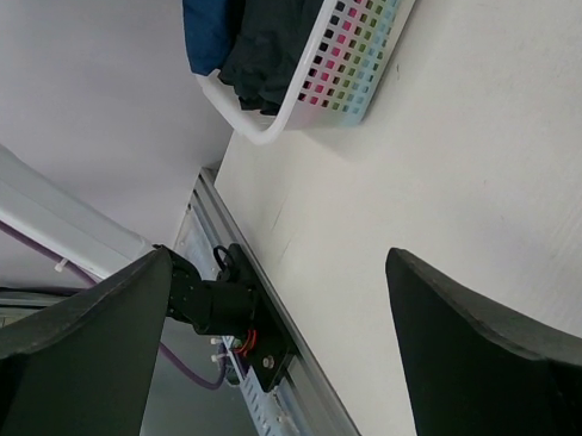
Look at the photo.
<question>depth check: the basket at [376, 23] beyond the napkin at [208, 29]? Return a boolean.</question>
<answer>false</answer>
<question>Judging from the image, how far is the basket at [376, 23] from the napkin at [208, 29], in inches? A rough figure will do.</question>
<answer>8 in</answer>
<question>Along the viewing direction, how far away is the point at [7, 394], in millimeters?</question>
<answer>62 mm</answer>
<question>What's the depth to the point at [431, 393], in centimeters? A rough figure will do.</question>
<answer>11 cm</answer>
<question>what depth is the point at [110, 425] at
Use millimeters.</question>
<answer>99 mm</answer>
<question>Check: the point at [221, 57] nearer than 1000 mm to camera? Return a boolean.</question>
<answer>true</answer>
